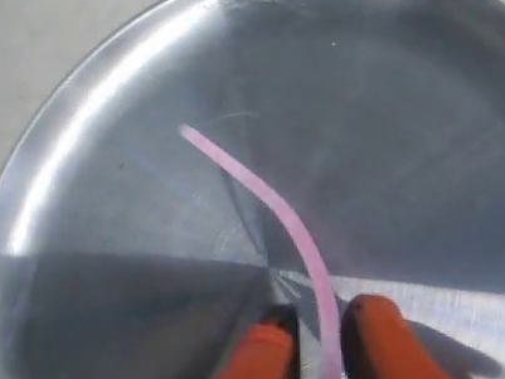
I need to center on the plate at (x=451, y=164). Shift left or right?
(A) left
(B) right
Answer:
B
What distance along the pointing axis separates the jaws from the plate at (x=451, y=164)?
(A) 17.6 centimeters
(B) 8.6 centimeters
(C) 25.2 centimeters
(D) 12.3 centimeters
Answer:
D
